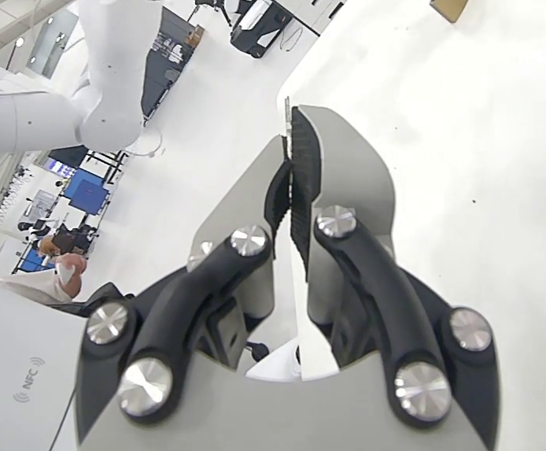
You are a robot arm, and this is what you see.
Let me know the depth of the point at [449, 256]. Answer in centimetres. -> Roughly 25.9 cm.
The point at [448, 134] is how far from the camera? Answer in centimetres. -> Estimated at 29.1 cm.
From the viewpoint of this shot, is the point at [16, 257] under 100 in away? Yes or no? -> No
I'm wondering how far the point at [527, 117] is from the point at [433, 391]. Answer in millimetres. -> It comes to 245 mm.
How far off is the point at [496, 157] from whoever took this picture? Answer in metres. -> 0.249 m from the camera.
